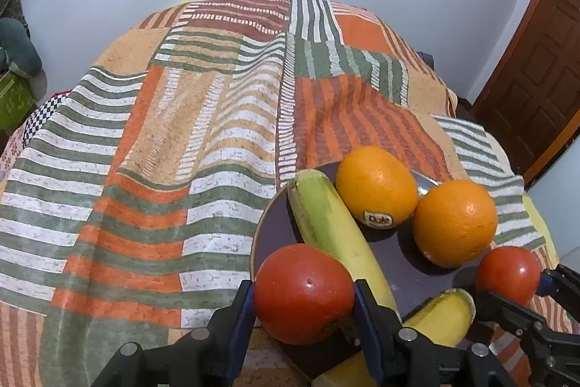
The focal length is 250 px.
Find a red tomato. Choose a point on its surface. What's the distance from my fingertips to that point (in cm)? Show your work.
Where the fingertips would meet: at (305, 287), depth ≈ 13.1 cm
Red tomato: at (304, 289), depth ≈ 9.4 cm
Ahead = object depth − fingertip depth = 9.4 − 13.1 = -3.7 cm
Right of the fingertips ≈ -0.1 cm
Down from the fingertips ≈ -0.9 cm
Distance = √(ahead² + right² + down²) = √((-3.7)² + (-0.1)² + (-0.9)²) = 3.8 cm
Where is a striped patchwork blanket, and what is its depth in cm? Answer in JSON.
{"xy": [117, 230], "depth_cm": 14.3}
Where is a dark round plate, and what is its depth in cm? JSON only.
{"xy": [415, 280], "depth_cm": 16.9}
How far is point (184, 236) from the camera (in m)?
0.159
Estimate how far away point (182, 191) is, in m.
0.179
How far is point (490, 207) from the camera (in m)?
0.138
